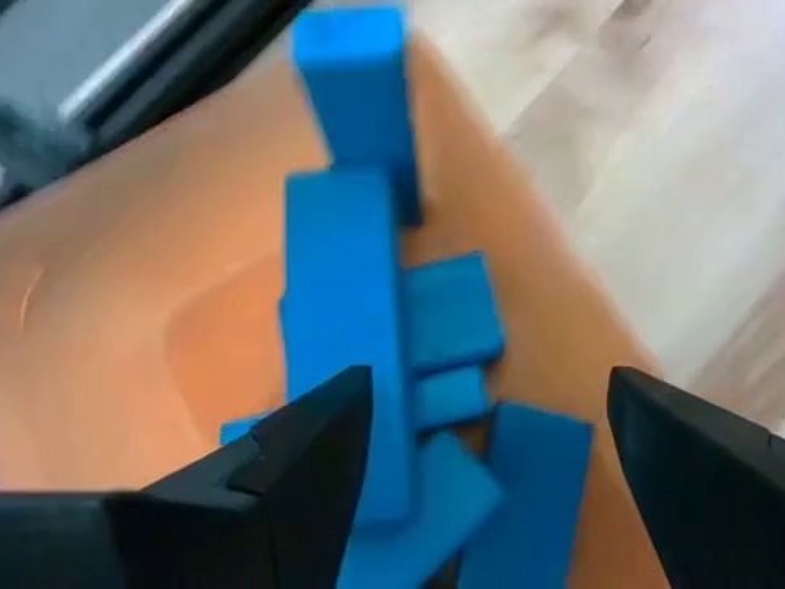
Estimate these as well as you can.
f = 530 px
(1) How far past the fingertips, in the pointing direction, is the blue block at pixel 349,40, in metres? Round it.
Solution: 0.04 metres
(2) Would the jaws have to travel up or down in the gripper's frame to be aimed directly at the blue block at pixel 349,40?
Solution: up
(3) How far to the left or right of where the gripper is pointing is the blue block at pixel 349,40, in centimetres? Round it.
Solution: left: 3 centimetres
